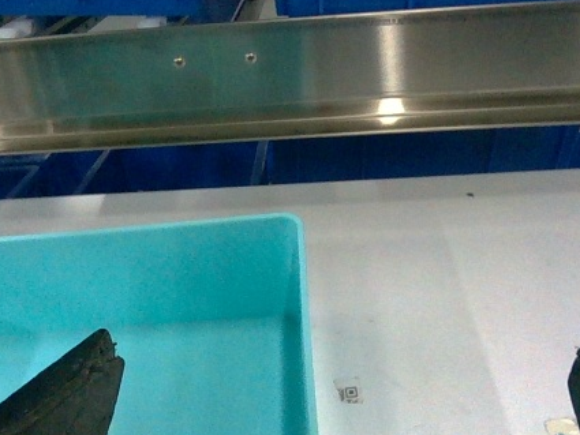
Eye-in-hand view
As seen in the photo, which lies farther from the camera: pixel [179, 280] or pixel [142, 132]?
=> pixel [142, 132]
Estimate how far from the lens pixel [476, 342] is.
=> about 15.4 inches
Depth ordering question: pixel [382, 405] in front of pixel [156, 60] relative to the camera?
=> yes
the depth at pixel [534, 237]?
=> about 18.4 inches
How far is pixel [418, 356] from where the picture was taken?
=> about 15.2 inches
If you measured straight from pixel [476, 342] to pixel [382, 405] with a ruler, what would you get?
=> about 3.4 inches
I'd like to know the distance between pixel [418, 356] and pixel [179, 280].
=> about 7.0 inches
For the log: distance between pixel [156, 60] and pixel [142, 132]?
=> about 2.6 inches
